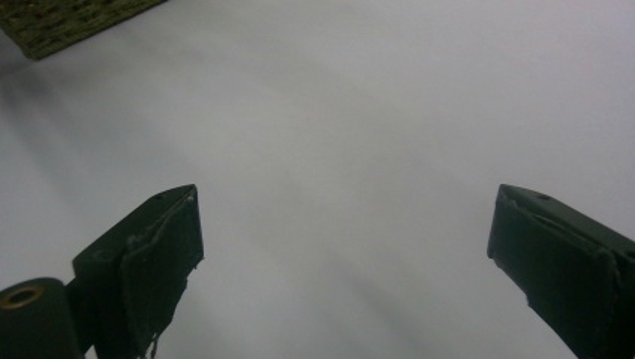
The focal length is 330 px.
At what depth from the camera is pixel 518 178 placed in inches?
7.61

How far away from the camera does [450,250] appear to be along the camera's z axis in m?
0.174

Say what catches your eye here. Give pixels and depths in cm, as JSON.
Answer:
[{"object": "basket", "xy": [74, 23], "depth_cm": 28.5}]

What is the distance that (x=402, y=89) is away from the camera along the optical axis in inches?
9.44

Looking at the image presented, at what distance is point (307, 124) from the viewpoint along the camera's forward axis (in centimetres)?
22.7

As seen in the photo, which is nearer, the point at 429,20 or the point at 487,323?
the point at 487,323

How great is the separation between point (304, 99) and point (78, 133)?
0.552 ft

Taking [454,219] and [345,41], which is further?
[345,41]

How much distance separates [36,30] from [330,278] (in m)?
0.317

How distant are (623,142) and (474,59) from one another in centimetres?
11.1

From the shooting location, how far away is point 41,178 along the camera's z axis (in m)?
0.218

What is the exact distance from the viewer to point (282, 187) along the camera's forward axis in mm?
201

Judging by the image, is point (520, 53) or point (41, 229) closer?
point (41, 229)

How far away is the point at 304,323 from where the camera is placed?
0.160 meters

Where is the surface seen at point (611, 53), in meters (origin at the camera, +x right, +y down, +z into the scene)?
(0.221, -0.095, 0.243)

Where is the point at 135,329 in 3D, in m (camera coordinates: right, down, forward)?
(-0.035, 0.029, 0.062)

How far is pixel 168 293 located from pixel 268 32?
0.265 m

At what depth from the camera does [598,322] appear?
0.061 meters
